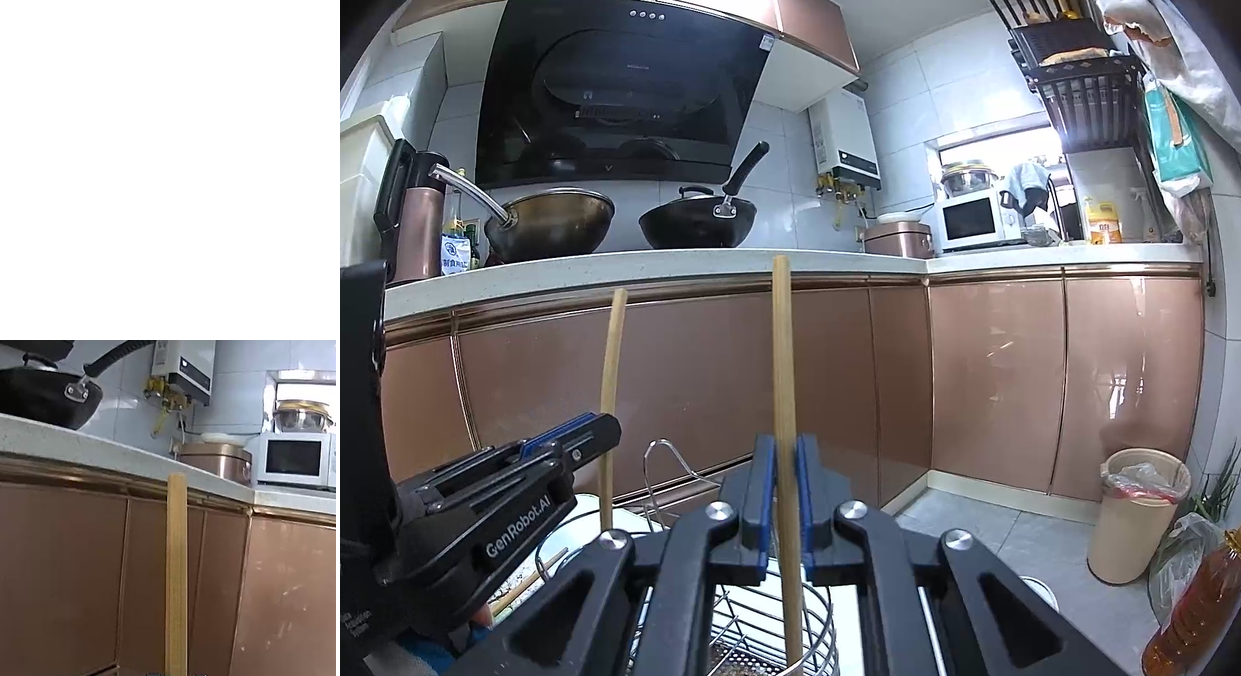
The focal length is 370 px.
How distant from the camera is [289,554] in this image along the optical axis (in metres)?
1.04

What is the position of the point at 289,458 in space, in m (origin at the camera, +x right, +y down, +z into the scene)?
(0.539, -0.237, 1.576)

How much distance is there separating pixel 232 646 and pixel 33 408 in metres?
0.91

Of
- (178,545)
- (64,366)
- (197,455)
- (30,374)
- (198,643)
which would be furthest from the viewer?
(197,455)

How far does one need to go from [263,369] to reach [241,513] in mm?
995

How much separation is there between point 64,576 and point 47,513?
0.10 m

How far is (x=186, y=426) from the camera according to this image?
5.946 feet

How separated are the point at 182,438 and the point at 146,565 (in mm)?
1213

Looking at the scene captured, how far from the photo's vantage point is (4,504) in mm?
410

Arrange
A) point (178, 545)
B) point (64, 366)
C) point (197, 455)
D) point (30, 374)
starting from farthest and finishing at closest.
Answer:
1. point (197, 455)
2. point (64, 366)
3. point (30, 374)
4. point (178, 545)

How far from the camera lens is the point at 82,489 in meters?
0.52

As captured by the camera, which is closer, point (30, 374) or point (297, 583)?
point (30, 374)

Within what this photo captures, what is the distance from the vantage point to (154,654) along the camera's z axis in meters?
0.71

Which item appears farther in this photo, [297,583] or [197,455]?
[197,455]

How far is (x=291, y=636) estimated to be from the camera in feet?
3.32

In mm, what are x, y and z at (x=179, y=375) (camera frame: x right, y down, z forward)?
(47, -568, 1486)

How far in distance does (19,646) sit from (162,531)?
35.9 centimetres

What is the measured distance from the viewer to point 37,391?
67.5 cm

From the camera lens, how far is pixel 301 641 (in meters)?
0.99

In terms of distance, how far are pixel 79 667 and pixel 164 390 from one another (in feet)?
4.24

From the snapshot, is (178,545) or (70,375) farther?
(70,375)

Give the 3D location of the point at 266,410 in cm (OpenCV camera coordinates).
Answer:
(46.4, -48.5, 168.4)

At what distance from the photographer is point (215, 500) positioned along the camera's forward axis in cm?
89.1
